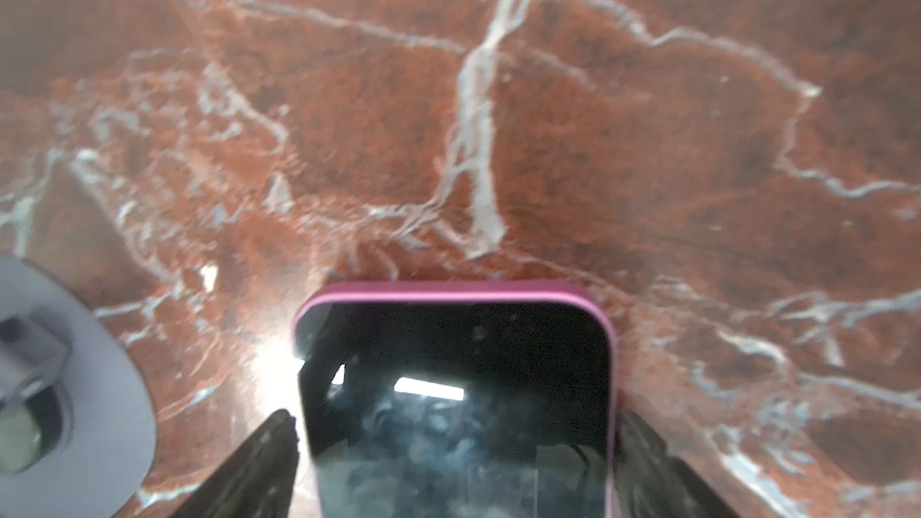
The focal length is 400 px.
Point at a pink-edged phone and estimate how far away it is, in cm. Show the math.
Pixel: (456, 381)
Edge pixels: (303, 416), (614, 416)
Span in the image = 614 - 303 = 311 px
Actual span ≈ 7.2 cm
Depth = focal length × actual span / span in the image = 400 × 7.2 / 311 = 9.3 cm
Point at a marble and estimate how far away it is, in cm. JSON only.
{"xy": [656, 76], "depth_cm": 7.9}
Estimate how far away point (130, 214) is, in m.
0.101
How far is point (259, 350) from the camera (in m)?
0.104
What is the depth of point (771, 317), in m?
0.086
